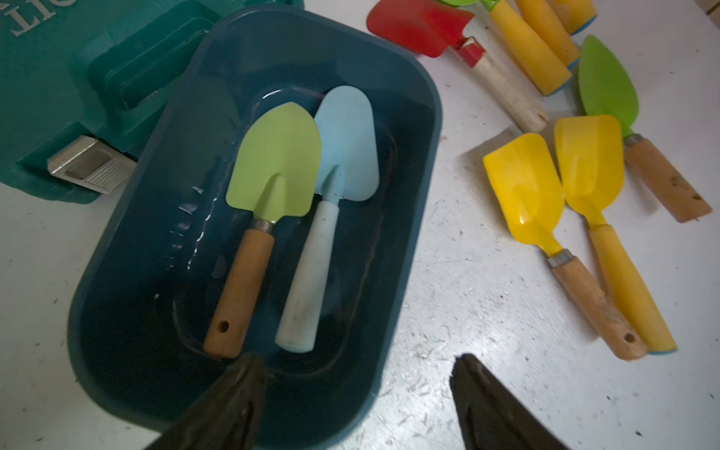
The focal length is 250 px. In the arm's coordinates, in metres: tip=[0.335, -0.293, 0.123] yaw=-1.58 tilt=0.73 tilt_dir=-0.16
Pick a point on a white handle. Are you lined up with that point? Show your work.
White handle: at (293, 338)
Where the gripper would land if lowered straight down: (341, 328)
Error right in the image ≈ -0.033 m
Error up in the image ≈ 0.000 m
Image right, in the arm's axes = (cos(yaw), sin(yaw)) = (cos(-1.58), sin(-1.58)) = (-0.009, -1.000)
Image up, in the arm's axes = (-sin(yaw), cos(yaw)) = (1.000, -0.009)
Move = error right · image right + error up · image up = -0.033 · (-0.009, -1.000) + 0.000 · (1.000, -0.009) = (0.000, 0.033) m
New position = tip + move = (0.335, -0.293) + (0.000, 0.033) = (0.335, -0.260) m
Length of the move = √(0.000² + 0.033²) = 0.033 m
Lined up (within 0.02 m)? 0.033 ≥ 0.02, so no
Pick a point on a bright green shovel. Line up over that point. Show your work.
Bright green shovel: at (271, 188)
Where the gripper would land if lowered straight down: (341, 328)
Error right in the image ≈ -0.059 m
Error up in the image ≈ 0.103 m
Image right, in the arm's axes = (cos(yaw), sin(yaw)) = (cos(-1.58), sin(-1.58)) = (-0.009, -1.000)
Image up, in the arm's axes = (-sin(yaw), cos(yaw)) = (1.000, -0.009)
Move = error right · image right + error up · image up = -0.059 · (-0.009, -1.000) + 0.103 · (1.000, -0.009) = (0.104, 0.058) m
New position = tip + move = (0.335, -0.293) + (0.104, 0.058) = (0.439, -0.235) m
Length of the move = √(0.104² + 0.058²) = 0.119 m
Lined up before the move (within 0.02 m)? 0.119 ≥ 0.02, so no
